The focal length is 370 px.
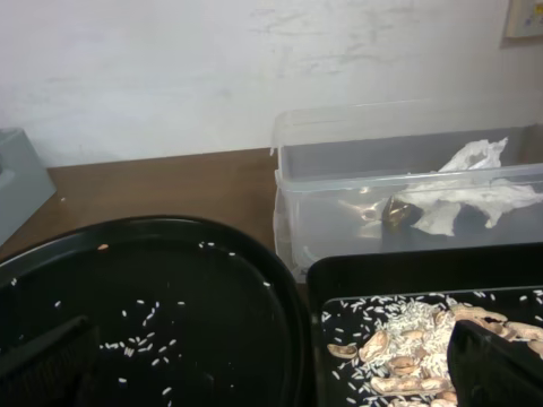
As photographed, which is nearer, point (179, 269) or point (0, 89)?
point (179, 269)

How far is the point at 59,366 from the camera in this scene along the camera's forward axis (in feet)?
0.26

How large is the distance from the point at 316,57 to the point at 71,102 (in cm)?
39.3

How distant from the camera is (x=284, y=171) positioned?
12.60 inches

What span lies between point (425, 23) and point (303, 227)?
39.8 cm

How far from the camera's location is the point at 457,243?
32.5 cm

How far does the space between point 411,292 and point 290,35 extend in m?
0.40

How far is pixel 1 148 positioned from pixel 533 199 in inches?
23.33

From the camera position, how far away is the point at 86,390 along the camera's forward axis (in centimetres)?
9.0

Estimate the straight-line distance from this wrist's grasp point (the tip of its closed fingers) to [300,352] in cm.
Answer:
19.0

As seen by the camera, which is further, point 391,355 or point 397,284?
point 397,284

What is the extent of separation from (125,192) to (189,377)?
342 millimetres

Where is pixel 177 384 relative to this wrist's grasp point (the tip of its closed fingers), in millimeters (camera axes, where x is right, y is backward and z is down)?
(-68, -171, 97)

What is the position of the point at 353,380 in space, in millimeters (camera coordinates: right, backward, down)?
(57, -255, 123)

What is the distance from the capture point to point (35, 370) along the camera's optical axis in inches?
2.81

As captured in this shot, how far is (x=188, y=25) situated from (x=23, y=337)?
43.8cm

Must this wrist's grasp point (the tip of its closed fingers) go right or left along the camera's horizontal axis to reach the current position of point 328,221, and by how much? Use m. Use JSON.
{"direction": "right", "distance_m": 0.048}

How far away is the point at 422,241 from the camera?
1.059 feet

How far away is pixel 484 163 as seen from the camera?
0.39m

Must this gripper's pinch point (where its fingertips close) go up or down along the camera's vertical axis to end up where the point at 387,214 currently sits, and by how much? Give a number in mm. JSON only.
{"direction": "up", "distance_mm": 26}

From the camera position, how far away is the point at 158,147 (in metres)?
0.63

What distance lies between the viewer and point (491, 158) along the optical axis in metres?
0.39

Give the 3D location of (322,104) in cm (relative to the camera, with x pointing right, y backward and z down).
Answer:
(8.2, -58.6, -15.8)

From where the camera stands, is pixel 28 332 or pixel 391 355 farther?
pixel 28 332

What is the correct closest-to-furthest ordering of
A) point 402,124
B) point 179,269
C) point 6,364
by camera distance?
point 6,364 < point 179,269 < point 402,124

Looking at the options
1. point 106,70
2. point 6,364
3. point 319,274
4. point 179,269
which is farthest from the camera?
point 106,70

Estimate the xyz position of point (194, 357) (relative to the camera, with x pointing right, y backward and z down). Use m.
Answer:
(-0.060, -0.283, 0.119)
